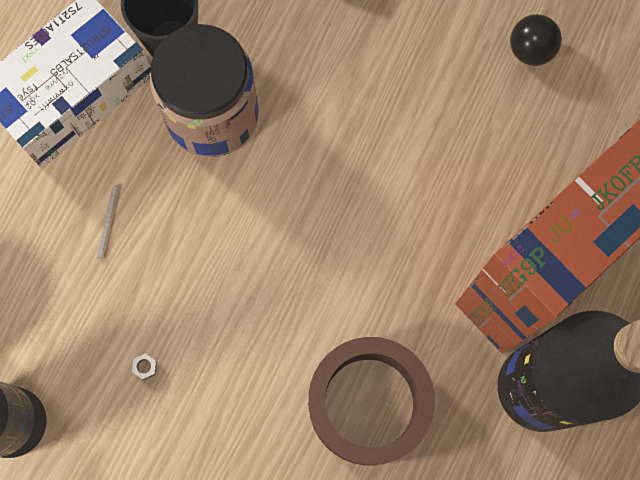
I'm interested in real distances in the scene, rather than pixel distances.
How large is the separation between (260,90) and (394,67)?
125mm

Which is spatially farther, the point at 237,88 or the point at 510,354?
the point at 510,354

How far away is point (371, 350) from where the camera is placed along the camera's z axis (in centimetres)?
87.4

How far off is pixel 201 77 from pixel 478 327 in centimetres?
31.8

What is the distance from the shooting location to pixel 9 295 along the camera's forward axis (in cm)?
93.2

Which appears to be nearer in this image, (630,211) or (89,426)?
(630,211)

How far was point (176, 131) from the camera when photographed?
35.72 inches

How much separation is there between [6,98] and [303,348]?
1.090 ft

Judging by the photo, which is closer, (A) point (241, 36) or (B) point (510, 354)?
(B) point (510, 354)

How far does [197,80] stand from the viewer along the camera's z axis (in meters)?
0.858

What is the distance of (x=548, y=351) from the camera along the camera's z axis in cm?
73.0

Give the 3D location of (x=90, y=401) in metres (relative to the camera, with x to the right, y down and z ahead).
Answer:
(-0.197, 0.139, 0.912)

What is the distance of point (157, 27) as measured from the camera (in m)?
0.984

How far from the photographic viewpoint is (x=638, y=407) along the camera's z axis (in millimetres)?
912

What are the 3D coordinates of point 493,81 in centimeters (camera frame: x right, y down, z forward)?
(15.9, -14.6, 97.7)

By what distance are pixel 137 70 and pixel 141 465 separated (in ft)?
1.128

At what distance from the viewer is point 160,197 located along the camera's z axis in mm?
952
